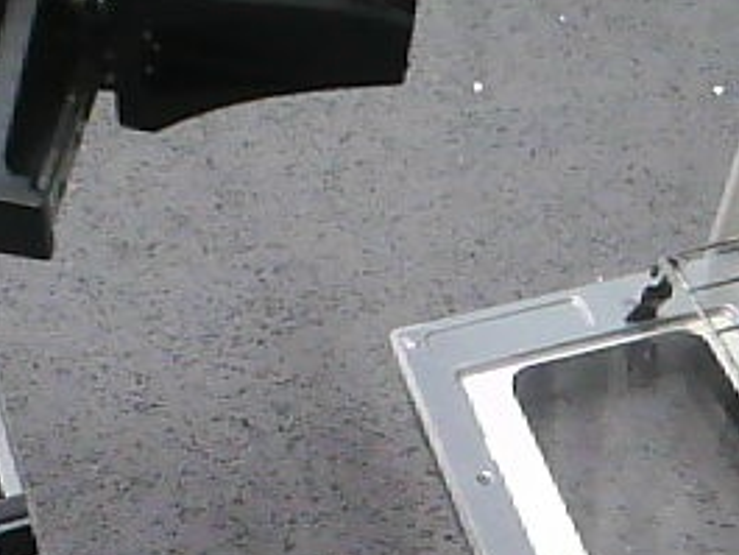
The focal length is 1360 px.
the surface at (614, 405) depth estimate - 59cm
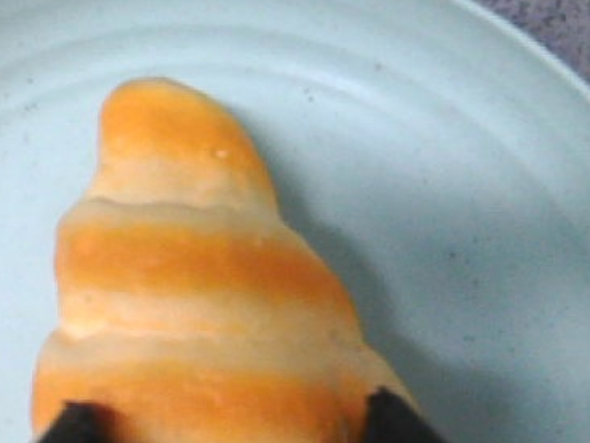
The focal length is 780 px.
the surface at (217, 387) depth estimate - 10cm
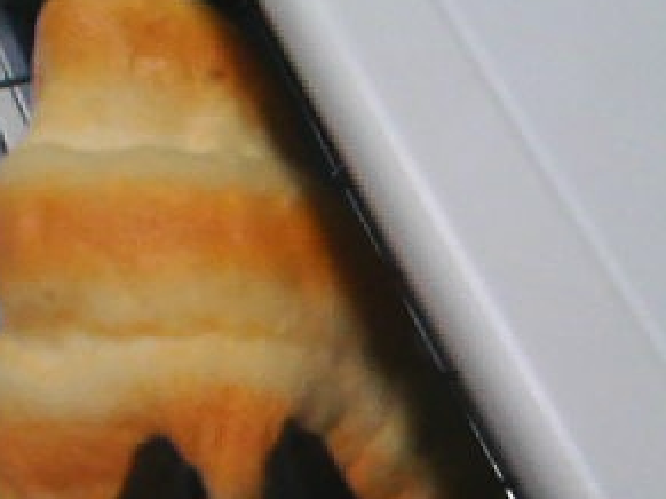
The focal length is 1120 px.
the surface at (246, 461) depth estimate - 11cm
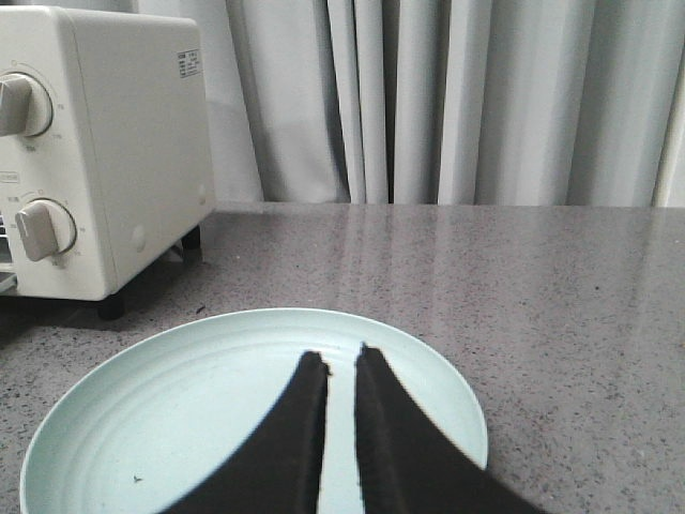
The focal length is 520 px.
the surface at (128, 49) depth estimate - 35cm
